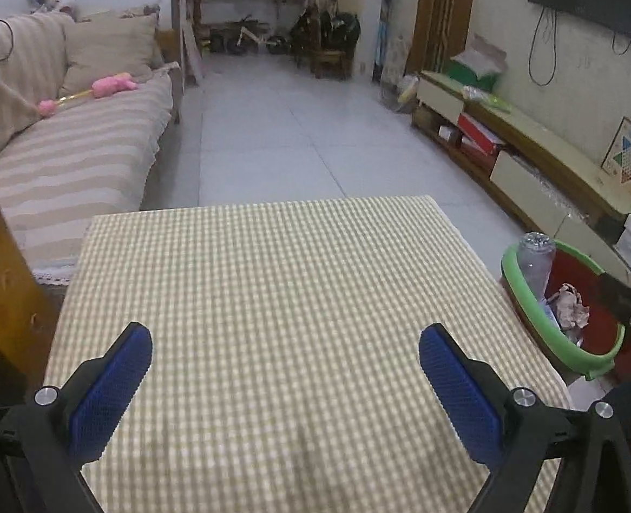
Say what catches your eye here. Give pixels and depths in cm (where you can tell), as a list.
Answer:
- striped sofa (15, 142): 75.6 cm
- clear plastic bottle (536, 263)
- checked table (286, 304): 36.6 cm
- crumpled paper wad (570, 301)

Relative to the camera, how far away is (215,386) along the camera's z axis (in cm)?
28.2

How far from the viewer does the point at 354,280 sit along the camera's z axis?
1.328ft

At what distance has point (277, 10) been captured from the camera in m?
3.63

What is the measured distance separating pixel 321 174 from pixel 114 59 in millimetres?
1136

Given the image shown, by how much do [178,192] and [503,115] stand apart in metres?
1.55

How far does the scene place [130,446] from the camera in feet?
0.72

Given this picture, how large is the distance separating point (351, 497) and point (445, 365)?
0.21 m

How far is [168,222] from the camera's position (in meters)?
0.45

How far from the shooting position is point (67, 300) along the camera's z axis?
0.32m

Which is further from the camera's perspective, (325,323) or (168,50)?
(168,50)

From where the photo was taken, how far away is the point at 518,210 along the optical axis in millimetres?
1316

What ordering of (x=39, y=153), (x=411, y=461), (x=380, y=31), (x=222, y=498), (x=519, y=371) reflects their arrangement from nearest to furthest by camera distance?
(x=222, y=498) → (x=411, y=461) → (x=519, y=371) → (x=39, y=153) → (x=380, y=31)

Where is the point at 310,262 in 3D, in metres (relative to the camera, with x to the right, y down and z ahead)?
(-0.006, 0.007, 0.418)

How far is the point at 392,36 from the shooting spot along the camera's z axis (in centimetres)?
260.5

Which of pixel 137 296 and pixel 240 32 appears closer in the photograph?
pixel 137 296

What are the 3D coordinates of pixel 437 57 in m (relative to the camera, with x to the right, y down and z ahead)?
(0.959, -1.470, 2.075)

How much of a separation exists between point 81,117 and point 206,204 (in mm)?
597
